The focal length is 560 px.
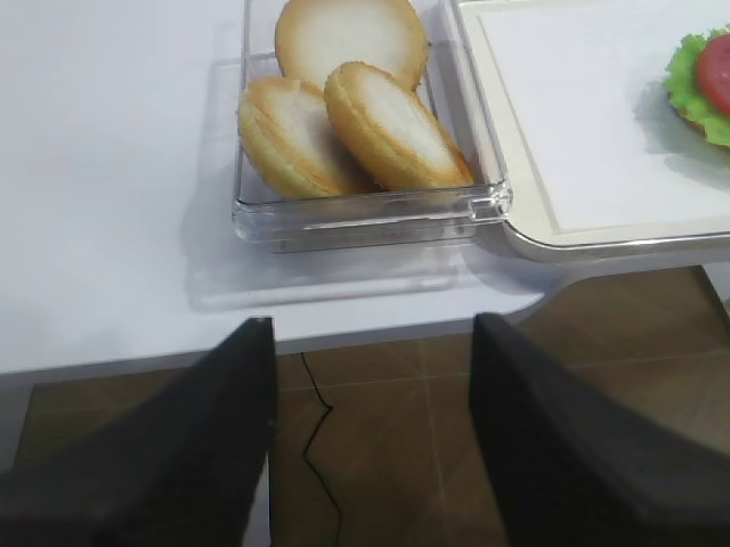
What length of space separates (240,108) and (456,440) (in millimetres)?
870

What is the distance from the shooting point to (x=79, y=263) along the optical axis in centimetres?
30.7

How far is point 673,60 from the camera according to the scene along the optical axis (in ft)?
1.232

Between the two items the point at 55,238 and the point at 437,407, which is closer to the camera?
the point at 55,238

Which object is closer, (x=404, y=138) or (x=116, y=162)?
(x=404, y=138)

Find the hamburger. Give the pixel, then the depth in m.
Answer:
(702, 87), 0.353 m

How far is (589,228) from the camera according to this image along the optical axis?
0.316m

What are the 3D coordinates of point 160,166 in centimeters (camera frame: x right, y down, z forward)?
(-13.0, -5.1, 35.3)

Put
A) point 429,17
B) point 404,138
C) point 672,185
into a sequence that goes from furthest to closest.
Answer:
1. point 429,17
2. point 672,185
3. point 404,138

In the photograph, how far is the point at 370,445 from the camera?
1.009m

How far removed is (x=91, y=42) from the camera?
433mm

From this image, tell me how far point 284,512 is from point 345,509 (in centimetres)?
10.2

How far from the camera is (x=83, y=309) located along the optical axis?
29.0 centimetres

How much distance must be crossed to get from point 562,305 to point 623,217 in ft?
2.932

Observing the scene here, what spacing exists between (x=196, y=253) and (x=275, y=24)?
177mm

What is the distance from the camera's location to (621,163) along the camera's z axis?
1.134 feet

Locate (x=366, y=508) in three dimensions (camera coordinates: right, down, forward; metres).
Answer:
(0.001, 0.439, 0.944)

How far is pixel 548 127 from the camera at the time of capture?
365 mm
